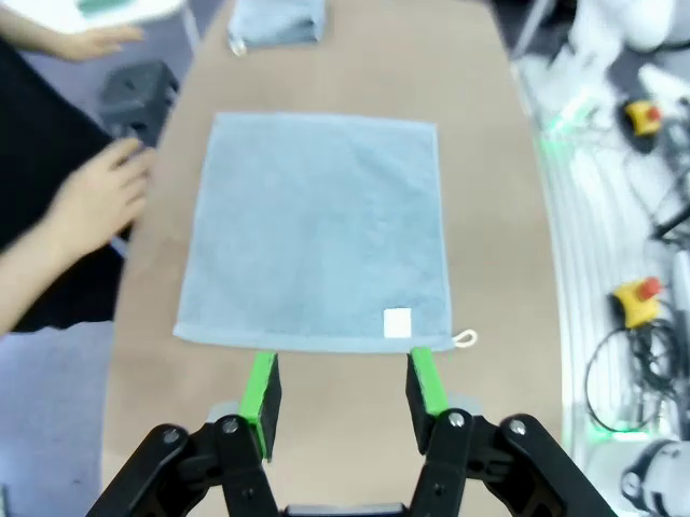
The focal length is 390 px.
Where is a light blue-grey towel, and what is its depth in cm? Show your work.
Location: (317, 255)
Endpoints: (194, 229), (442, 237)
Span in the image = √((442 − 194)² + (237 − 229)²) = 248 px
True span ≈ 33.3 cm
Depth = focal length × true span ÷ span in the image = 390 × 33.3 ÷ 248 = 52.4 cm
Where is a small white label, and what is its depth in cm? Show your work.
Location: (396, 318)
Endpoints: (397, 308), (397, 337)
Span in the image = 337 − 308 = 29 px
True span ≈ 3.5 cm
Depth = focal length × true span ÷ span in the image = 390 × 3.5 ÷ 29 = 47.1 cm
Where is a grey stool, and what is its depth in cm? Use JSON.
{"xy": [140, 92], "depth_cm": 119.7}
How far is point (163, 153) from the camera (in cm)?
54.7
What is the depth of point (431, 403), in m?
0.11
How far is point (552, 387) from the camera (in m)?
0.44
